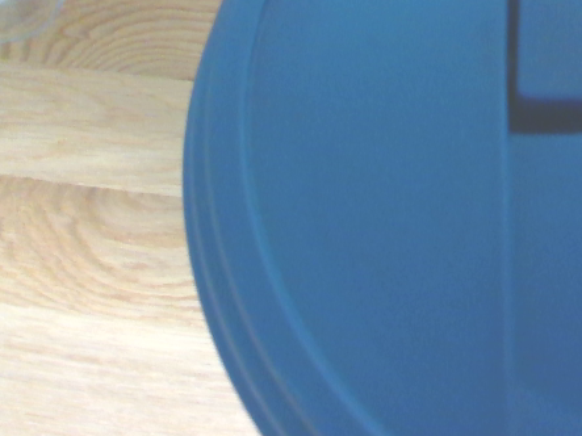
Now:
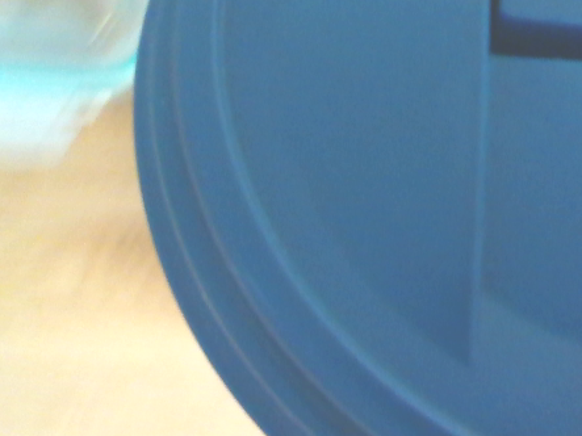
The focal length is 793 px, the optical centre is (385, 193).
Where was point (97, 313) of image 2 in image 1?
out of view
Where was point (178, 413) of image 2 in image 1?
[27, 415]
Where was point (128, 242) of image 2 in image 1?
out of view
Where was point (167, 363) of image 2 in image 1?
[22, 350]
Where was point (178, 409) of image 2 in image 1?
[27, 410]
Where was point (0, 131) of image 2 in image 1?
out of view
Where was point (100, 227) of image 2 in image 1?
out of view
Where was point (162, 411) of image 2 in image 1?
[8, 412]
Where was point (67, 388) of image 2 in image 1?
out of view
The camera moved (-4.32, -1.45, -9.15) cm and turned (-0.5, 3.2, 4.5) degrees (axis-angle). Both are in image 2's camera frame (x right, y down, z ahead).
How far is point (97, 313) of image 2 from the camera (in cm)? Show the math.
In image 1: out of view, so can't triangulate
Depth ≈ 39.5 cm
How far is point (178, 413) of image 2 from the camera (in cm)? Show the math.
In image 1: (27, 415)
Lens distortion: small
With the camera's turn undone = (27, 415) rotated by (0.5, -3.2, -4.5) degrees = (-8, 443)
Parallax in x = -8 − 178 = -186 px
Pixels from centre = -8 − 385 = -393 px
Depth = (focal length × move right − pixels from centre × move ahead) / parallax = (793 × (-4.32) − (-393) × (-9.15)) / (-186) = (-3425.76 − 3595.95) / (-186) = -7021.71 / (-186) = 37.8 cm
